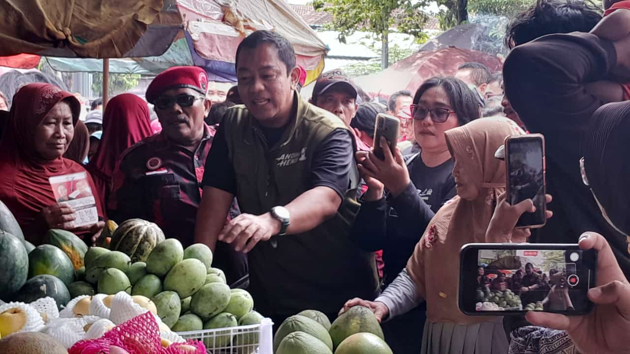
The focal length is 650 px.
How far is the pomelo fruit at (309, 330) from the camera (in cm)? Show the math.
Edge pixels: (273, 339), (331, 339)
Actual size ≈ 23.8 cm
Size in pixels = 331 - 273 = 58 px
Distance from the camera = focal length · actual size / size in pixels = 650 · 23.8 / 58 = 266.7 cm
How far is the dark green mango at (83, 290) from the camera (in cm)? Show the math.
Edge pixels: (68, 291), (94, 287)
Actual size ≈ 9.5 cm
Size in pixels = √((94 - 68)² + (291 - 287)²) = 26 px
Distance from the camera = focal length · actual size / size in pixels = 650 · 9.5 / 26 = 237.5 cm
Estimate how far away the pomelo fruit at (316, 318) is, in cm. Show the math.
Edge pixels: (298, 313), (329, 329)
Actual size ≈ 15.6 cm
Size in pixels = √((329 - 298)² + (329 - 313)²) = 35 px
Distance from the camera = focal length · actual size / size in pixels = 650 · 15.6 / 35 = 289.7 cm
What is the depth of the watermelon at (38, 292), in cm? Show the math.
Edge pixels: (20, 289), (70, 298)
Actual size ≈ 17.8 cm
Size in pixels = √((70 - 20)² + (298 - 289)²) = 51 px
Distance from the camera = focal length · actual size / size in pixels = 650 · 17.8 / 51 = 226.9 cm
